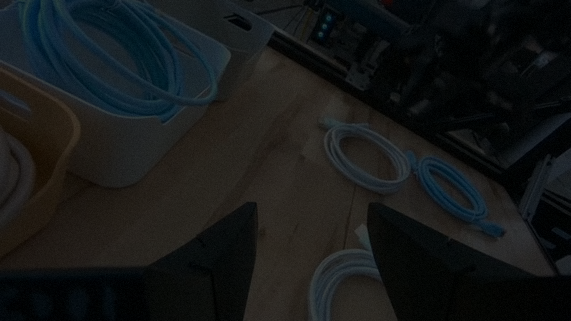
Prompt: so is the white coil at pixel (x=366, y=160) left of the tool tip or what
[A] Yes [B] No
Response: [B]

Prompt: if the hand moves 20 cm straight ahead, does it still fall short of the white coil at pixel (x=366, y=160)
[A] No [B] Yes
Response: [B]

